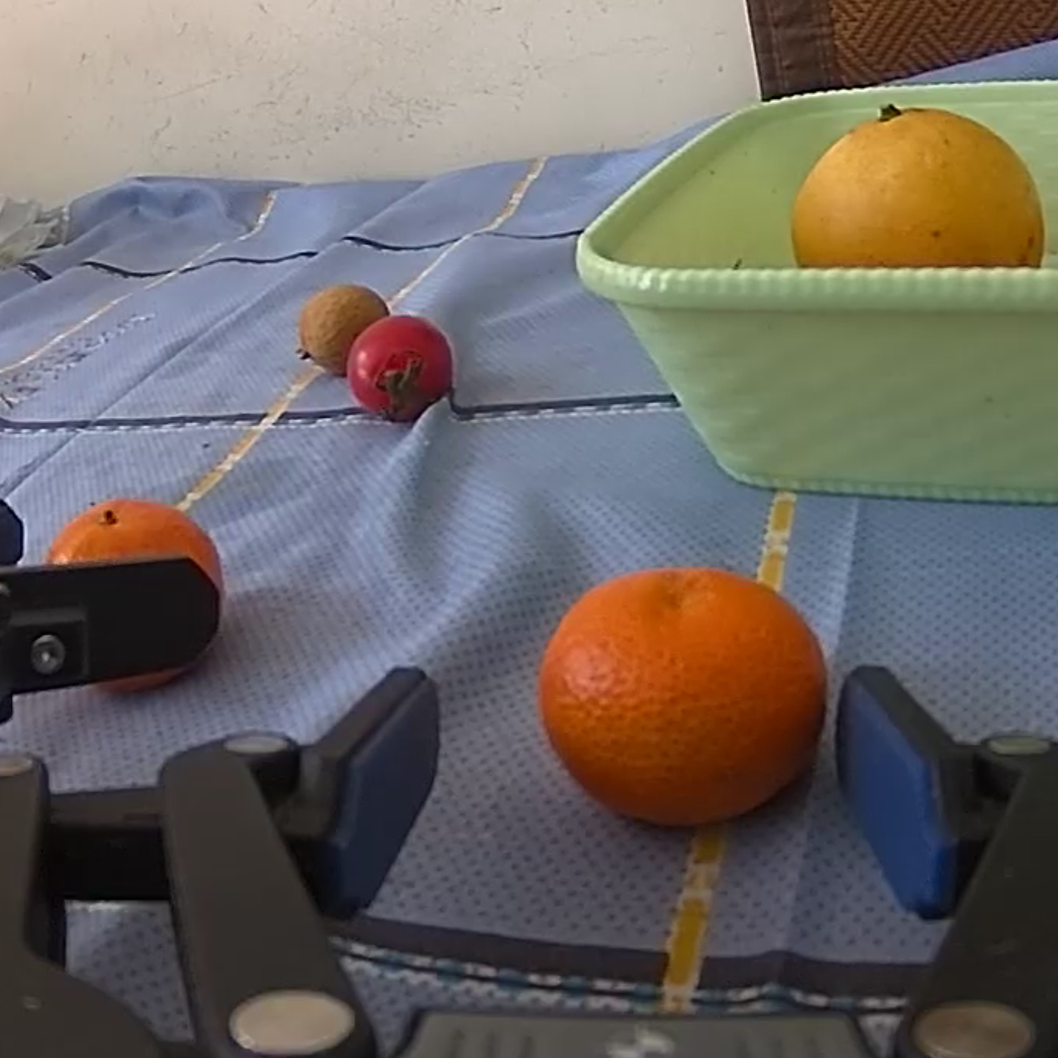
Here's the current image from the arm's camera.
**Suppose wrapping paper unrolled sideways across the frame reached the yellow fruit at (911, 183) first and the red fruit at (405, 358) second. Which edge, right or left, did it start at? Answer in JSON.**
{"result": "right"}

**Which way could the yellow fruit at (911, 183) slide in the image and risk hitting the red fruit at (405, 358), right or left? Answer in JSON.**
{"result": "left"}

**To drag a selection box from the center of the yellow fruit at (911, 183) to the center of the red fruit at (405, 358) in top-origin pixel coordinates, would the y displacement be negative or positive? Answer in JSON.**
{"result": "positive"}

